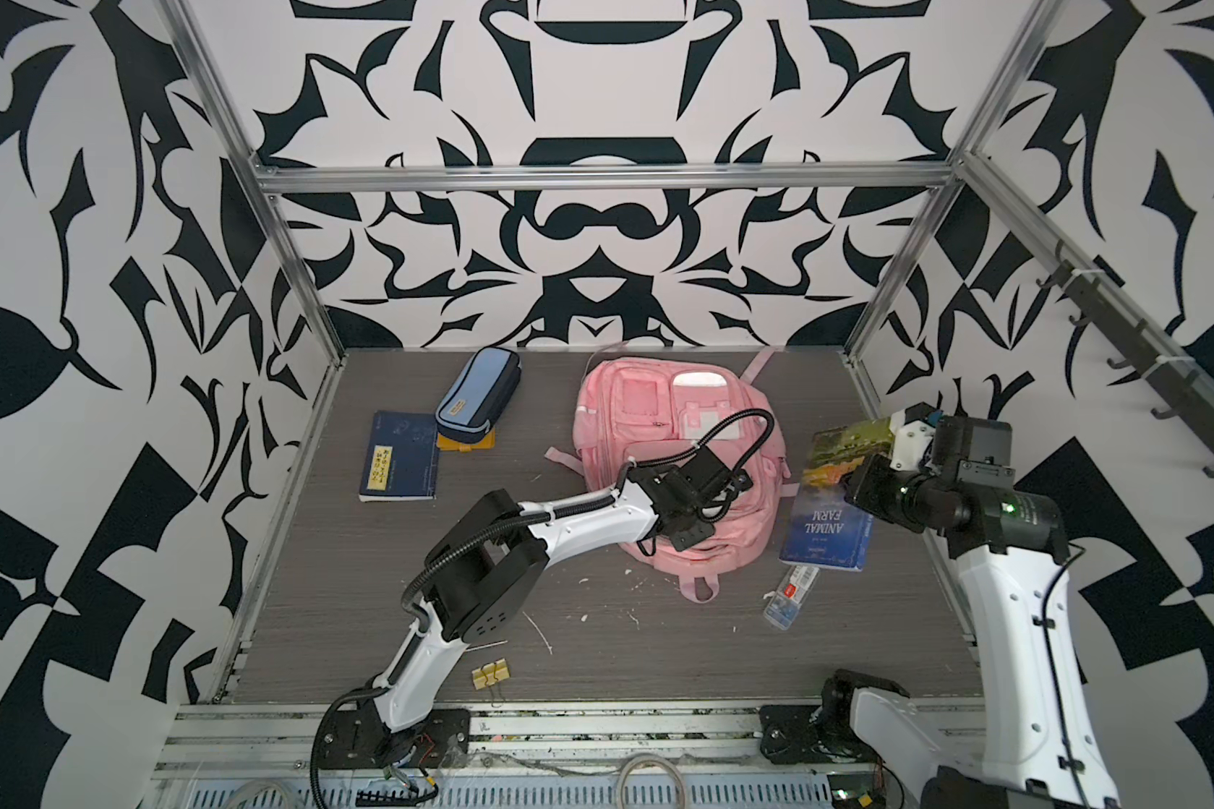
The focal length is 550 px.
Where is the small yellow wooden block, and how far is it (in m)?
(484, 676), 0.788 m
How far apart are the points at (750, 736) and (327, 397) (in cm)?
103.7
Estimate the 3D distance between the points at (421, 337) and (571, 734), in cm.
86.9
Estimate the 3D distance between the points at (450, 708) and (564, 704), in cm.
16.2
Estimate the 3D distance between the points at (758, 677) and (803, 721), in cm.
7.7
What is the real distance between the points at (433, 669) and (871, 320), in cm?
111.3
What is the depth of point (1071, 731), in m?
0.389
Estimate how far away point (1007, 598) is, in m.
0.440
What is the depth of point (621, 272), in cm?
114.7
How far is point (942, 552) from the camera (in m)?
0.988
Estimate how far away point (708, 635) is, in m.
0.853
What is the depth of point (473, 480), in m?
1.043
